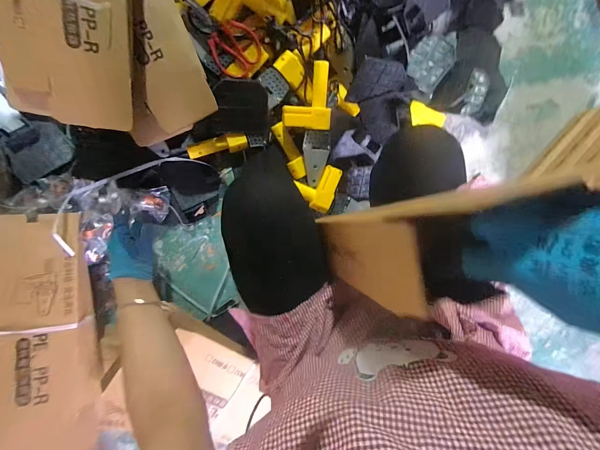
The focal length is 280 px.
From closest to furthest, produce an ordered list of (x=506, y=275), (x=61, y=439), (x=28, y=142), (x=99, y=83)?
1. (x=506, y=275)
2. (x=99, y=83)
3. (x=61, y=439)
4. (x=28, y=142)

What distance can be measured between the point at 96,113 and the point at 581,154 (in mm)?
1102

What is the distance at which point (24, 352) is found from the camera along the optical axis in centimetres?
55.1

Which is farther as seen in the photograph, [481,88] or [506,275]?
[481,88]

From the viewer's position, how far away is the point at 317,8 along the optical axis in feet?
2.116

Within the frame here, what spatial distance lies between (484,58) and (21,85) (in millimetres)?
1069

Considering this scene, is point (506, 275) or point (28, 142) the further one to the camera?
point (28, 142)

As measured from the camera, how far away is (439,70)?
2.540 feet

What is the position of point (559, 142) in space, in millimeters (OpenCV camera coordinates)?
(744, -236, 816)

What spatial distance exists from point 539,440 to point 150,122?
701 mm

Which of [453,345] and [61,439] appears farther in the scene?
[61,439]

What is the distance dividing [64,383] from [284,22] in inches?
35.82

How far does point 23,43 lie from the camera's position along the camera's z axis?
18.18 inches

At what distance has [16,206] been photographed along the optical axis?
2.057 feet

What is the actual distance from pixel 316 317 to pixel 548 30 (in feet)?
3.705

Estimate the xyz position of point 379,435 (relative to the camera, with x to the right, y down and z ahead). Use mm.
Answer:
(54, 142, 192)

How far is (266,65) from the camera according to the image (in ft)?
2.264

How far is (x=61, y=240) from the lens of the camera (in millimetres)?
567

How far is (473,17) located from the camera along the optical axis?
836mm

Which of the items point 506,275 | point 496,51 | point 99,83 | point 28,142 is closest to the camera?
point 506,275

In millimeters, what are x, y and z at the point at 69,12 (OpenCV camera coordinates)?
(-371, -342, 458)

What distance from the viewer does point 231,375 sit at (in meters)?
0.669

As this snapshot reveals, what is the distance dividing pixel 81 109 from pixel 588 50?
139.4 cm
